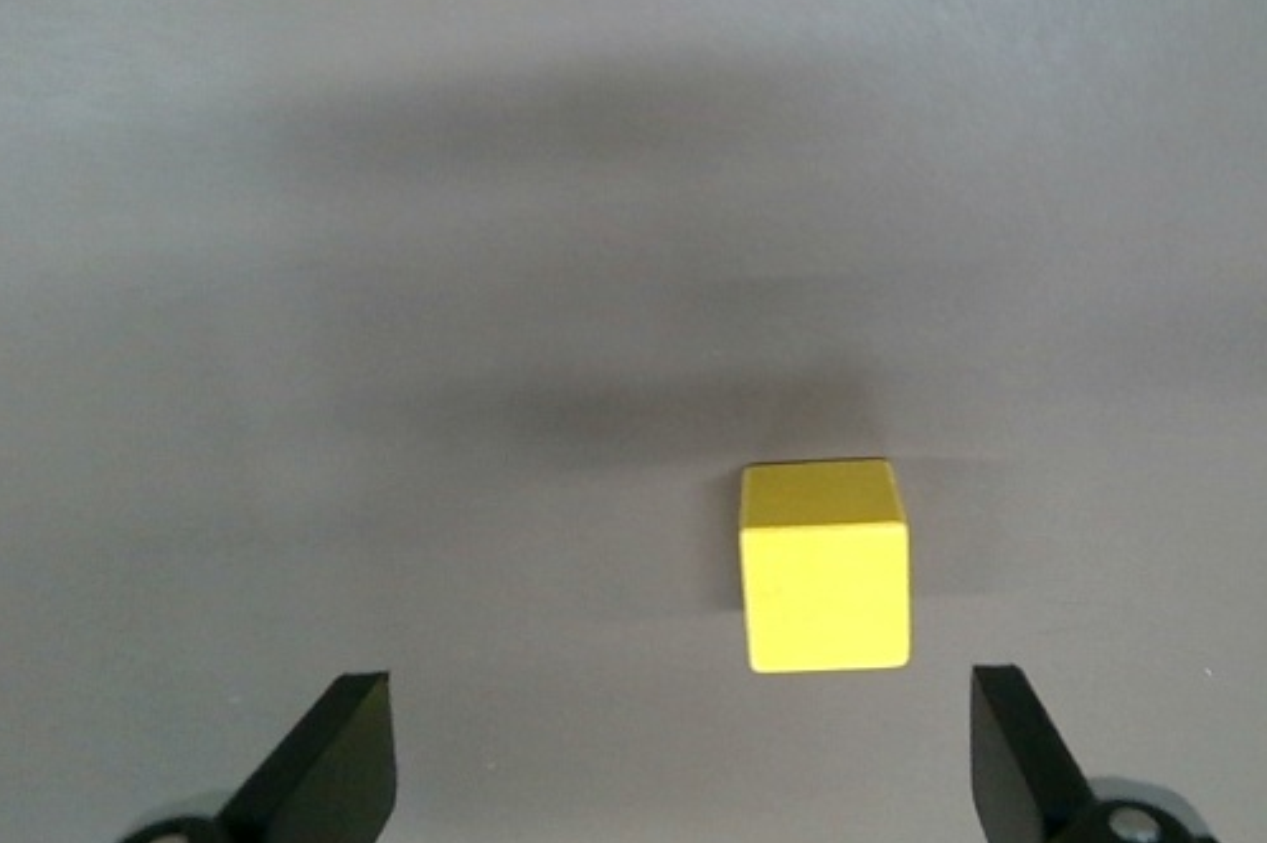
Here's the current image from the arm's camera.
The yellow block @ 823,521 measures 0.048 meters across.
The z-distance from the camera to the yellow block @ 823,521 is 0.287 meters.
